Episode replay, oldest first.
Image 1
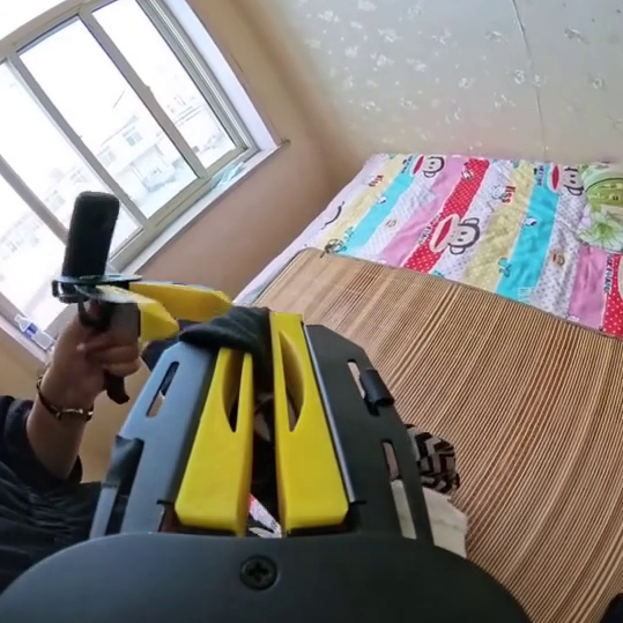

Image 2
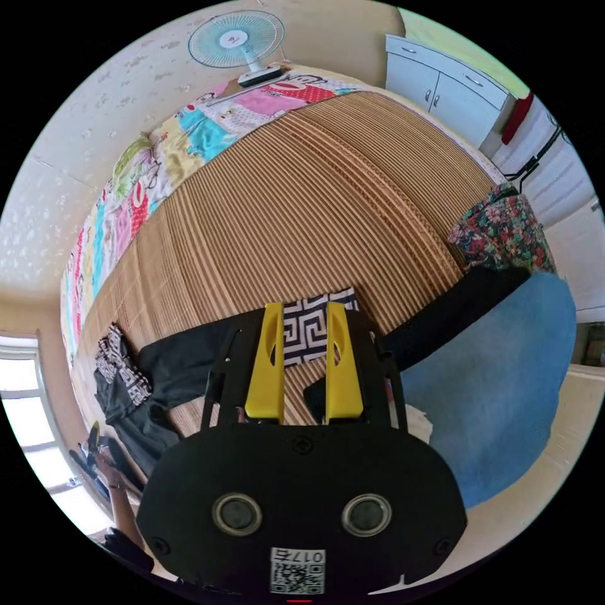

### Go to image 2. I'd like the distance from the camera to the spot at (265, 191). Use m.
0.27 m

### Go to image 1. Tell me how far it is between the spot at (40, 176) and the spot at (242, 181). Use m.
1.16 m

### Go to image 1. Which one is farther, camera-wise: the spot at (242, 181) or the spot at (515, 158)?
the spot at (242, 181)

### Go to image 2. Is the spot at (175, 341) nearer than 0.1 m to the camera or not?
no

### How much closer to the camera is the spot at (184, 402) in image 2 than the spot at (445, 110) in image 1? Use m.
1.11 m

